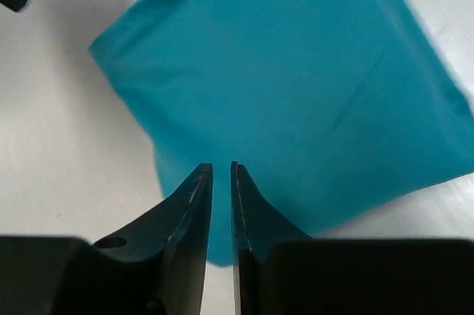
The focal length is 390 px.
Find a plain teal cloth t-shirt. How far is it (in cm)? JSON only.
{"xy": [274, 54], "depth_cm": 23.0}
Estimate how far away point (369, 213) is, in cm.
22.9
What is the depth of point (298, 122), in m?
0.223
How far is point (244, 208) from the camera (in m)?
0.097
